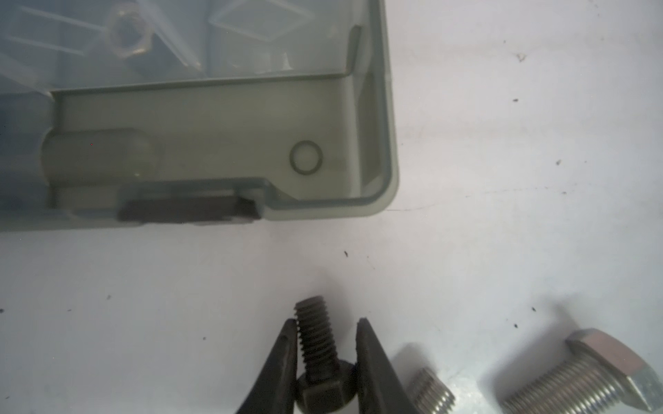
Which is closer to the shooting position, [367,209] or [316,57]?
[367,209]

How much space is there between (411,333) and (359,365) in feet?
0.112

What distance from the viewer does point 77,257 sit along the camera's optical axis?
10.8cm

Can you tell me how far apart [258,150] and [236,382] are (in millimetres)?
98

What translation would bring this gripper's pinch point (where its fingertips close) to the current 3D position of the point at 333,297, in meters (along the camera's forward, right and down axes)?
(0.012, 0.003, -0.010)

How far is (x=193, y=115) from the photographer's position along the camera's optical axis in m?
0.113

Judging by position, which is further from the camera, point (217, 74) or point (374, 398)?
point (217, 74)

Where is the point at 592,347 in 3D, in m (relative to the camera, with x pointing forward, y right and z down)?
(0.090, 0.102, 0.053)

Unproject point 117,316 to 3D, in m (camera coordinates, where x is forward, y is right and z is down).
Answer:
(0.106, -0.096, 0.049)

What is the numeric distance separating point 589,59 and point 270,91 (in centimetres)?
16.0

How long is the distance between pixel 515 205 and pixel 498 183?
1.2 cm

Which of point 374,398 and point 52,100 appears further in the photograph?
point 52,100

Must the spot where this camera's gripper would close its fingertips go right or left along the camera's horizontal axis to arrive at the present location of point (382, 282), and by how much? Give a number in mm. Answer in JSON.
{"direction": "right", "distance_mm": 26}

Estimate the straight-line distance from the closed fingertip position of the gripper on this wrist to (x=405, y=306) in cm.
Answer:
3.8

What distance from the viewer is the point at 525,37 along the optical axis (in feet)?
0.386

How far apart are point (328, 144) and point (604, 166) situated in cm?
13.2

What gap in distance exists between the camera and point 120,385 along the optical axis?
103mm

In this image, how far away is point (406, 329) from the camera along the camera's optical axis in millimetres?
104

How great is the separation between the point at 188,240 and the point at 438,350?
0.123 meters

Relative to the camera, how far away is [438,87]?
4.53 inches

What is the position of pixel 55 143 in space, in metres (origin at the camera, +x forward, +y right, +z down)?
(0.110, -0.129, -0.026)

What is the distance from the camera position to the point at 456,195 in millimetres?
110

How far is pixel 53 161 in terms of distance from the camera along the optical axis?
0.109m

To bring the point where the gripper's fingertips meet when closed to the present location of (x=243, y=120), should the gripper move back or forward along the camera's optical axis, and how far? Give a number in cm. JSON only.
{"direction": "forward", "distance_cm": 1.8}

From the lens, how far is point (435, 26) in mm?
118
